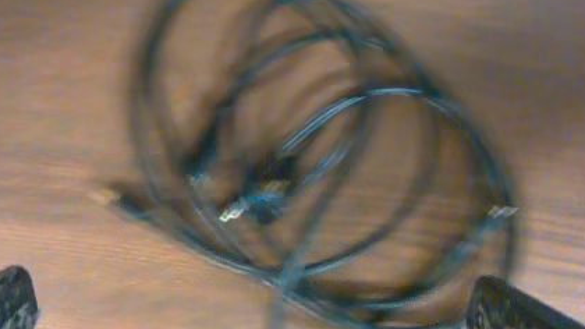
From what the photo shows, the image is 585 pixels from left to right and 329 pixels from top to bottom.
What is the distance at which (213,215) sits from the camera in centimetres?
26.9

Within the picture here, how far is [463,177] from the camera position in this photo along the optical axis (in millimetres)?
305

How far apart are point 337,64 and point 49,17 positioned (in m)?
0.18

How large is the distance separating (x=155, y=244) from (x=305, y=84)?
0.14m

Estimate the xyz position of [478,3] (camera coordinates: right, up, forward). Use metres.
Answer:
(0.132, 0.115, 0.324)

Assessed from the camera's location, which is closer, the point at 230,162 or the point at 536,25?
the point at 230,162

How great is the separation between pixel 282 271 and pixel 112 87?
0.496ft

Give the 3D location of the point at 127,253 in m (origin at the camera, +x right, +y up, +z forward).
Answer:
(-0.095, -0.051, 0.257)

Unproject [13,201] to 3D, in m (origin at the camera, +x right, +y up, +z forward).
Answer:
(-0.160, -0.021, 0.248)

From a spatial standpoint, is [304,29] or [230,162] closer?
[230,162]

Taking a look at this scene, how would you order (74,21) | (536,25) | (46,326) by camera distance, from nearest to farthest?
(46,326) → (74,21) → (536,25)

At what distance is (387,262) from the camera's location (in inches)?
11.34

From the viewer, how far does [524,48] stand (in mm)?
327

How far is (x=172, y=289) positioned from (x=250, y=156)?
9.0cm

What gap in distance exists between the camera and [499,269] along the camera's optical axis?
30.2 cm

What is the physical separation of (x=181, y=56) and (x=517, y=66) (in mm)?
232

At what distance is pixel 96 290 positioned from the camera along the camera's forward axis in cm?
25.2

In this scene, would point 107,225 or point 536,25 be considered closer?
point 107,225

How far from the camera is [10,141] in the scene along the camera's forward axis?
0.25 meters

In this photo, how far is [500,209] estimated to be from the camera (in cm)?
30.6

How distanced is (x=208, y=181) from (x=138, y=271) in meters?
0.07

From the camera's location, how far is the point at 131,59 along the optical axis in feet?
0.89

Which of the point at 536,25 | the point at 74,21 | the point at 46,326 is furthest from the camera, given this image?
the point at 536,25
